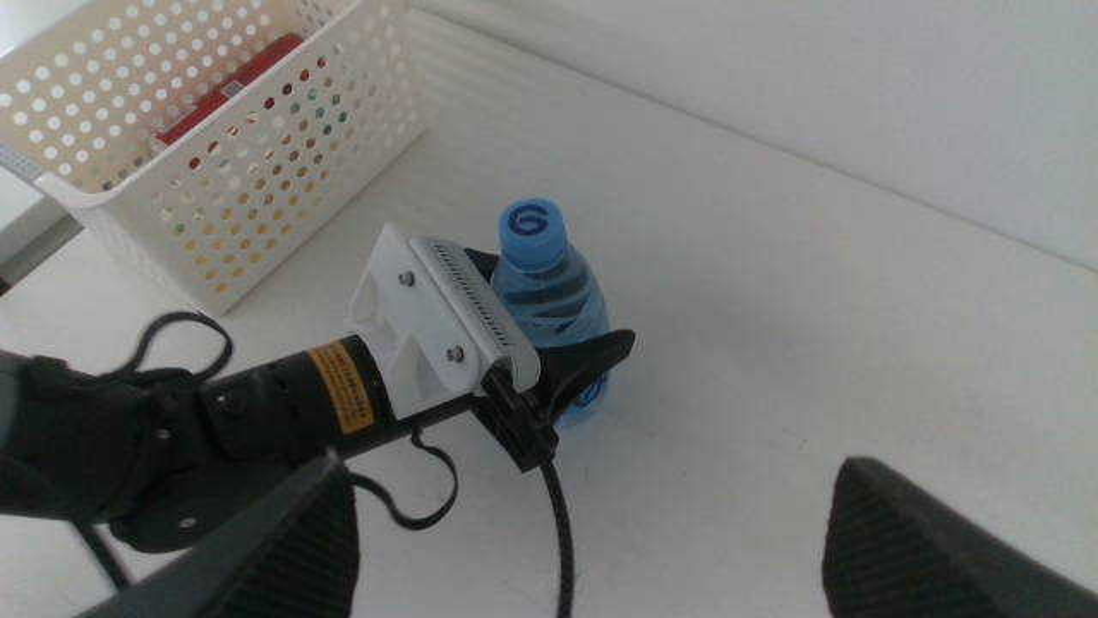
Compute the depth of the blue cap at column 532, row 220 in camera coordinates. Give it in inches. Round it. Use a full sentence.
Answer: The camera is separated from the blue cap at column 532, row 220 by 14 in.
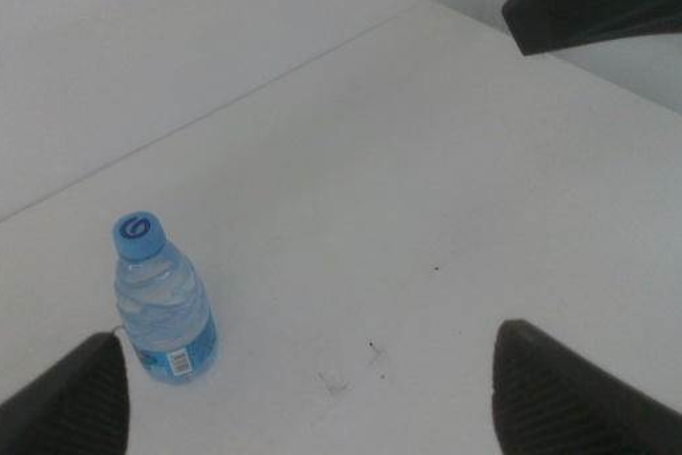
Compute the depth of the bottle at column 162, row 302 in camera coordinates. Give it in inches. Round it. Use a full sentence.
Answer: The camera is separated from the bottle at column 162, row 302 by 16 in.
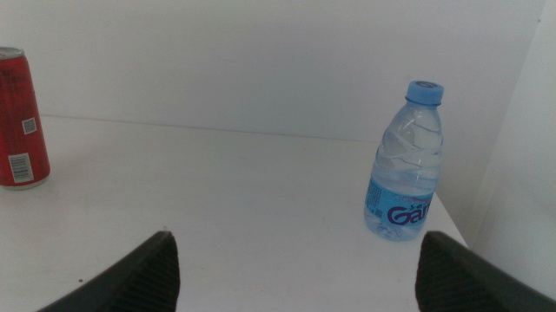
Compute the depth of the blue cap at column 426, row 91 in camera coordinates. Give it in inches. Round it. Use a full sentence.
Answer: The camera is separated from the blue cap at column 426, row 91 by 13 in.
